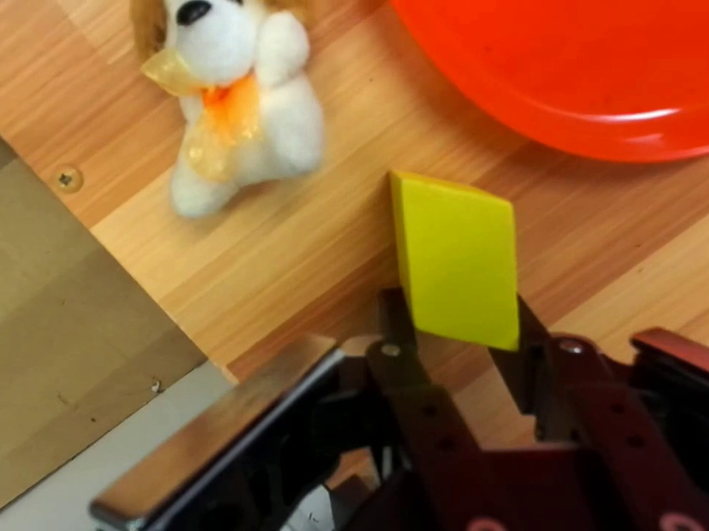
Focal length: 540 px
(1) From where this photo was taken, how far away is the spot at column 161, row 169?
Solution: 15.9 cm
(2) Is the distance from the camera to the spot at column 475, row 77 smaller than the distance from the camera to the spot at column 642, row 250? True or false?
Solution: True
(3) Work out whether the bright yellow block near column 460, row 259 or the spot at column 157, row 231 is the more distant one.
Solution: The spot at column 157, row 231
(4) Find the depth of the spot at column 300, row 347.
Solution: 12.1 cm
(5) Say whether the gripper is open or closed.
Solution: Partly open, around a block
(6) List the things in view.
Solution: A yellow block, a red-orange plate, a plush toy dog and a dark gripper are in view over a wooden surface.
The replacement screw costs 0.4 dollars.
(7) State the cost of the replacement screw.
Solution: The replacement screw costs 0.4 dollars.
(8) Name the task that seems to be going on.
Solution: Picking up a yellow block
